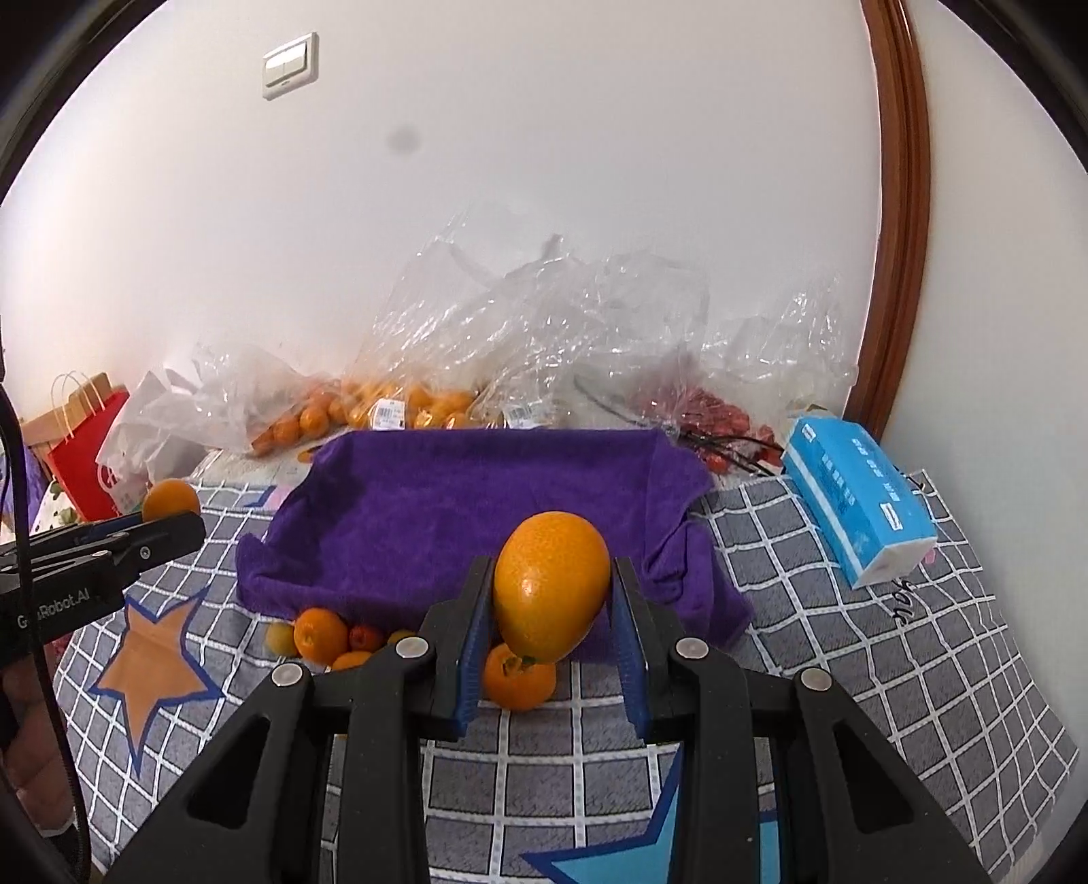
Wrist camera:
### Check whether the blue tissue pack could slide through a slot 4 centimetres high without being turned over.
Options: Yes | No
No

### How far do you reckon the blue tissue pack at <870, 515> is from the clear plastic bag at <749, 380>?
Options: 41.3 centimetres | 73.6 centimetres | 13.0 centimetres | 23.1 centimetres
23.1 centimetres

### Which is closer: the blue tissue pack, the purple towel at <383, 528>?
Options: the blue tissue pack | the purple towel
the blue tissue pack

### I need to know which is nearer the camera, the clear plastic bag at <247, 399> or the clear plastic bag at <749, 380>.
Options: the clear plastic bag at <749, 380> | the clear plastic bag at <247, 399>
the clear plastic bag at <247, 399>

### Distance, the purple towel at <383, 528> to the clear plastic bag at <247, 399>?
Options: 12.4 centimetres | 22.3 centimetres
22.3 centimetres

